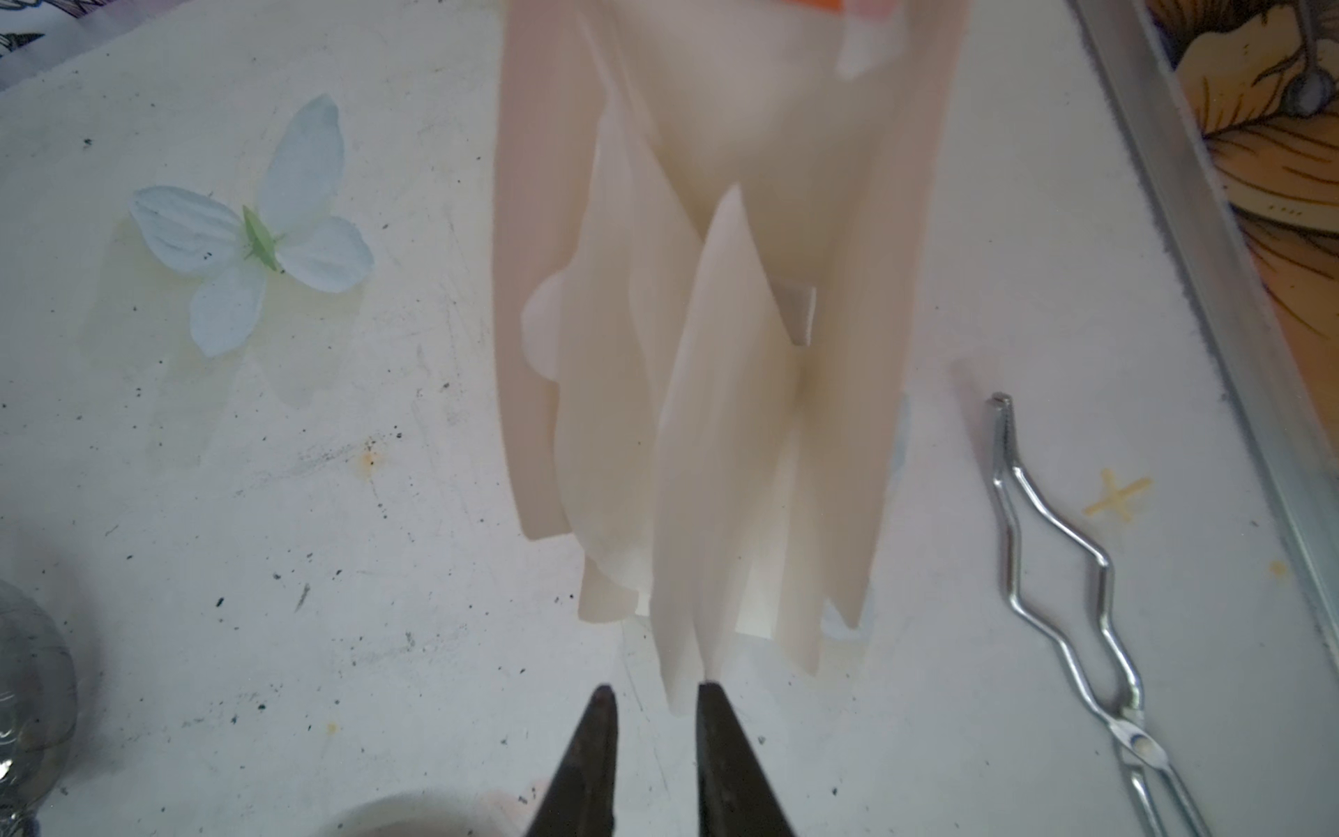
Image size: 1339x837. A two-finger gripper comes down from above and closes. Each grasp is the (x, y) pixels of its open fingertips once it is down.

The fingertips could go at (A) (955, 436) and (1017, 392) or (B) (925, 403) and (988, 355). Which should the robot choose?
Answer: A

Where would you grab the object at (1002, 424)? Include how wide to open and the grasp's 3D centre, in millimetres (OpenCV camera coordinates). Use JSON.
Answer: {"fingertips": [[968, 455], [1023, 400]], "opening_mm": 27, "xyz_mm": [121, -5, 167]}

